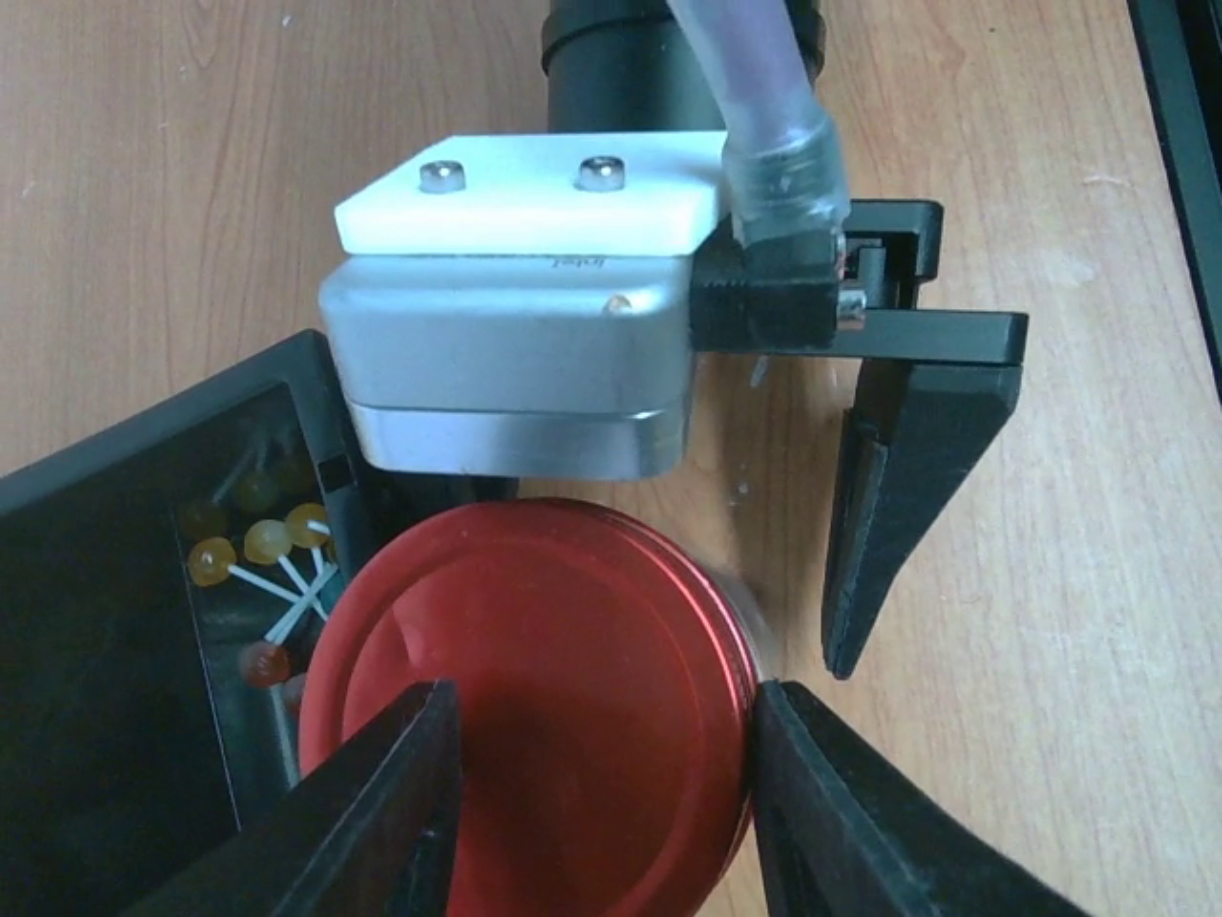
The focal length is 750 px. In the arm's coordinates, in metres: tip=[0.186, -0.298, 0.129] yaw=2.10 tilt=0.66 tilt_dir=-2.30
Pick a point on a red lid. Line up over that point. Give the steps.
Red lid: at (596, 658)
Spot straight below the gripper: (609, 731)
Error right in the picture ≈ -0.002 m
Error up in the picture ≈ 0.009 m
Picture right, in the arm's axes = (cos(yaw), sin(yaw)) = (cos(2.10), sin(2.10)) = (-0.505, 0.863)
Picture up, in the arm's axes = (-sin(yaw), cos(yaw)) = (-0.863, -0.505)
Move = error right × picture right + error up × picture up = -0.002 × (-0.505, 0.863) + 0.009 × (-0.863, -0.505) = (-0.007, -0.006) m
Target = tip + move = (0.186, -0.298) + (-0.007, -0.006) = (0.179, -0.304) m
Length of the move = √((-0.007)² + (-0.006)²) = 0.009 m
Lined up before moving (within 0.02 m)? 0.009 < 0.02, so yes
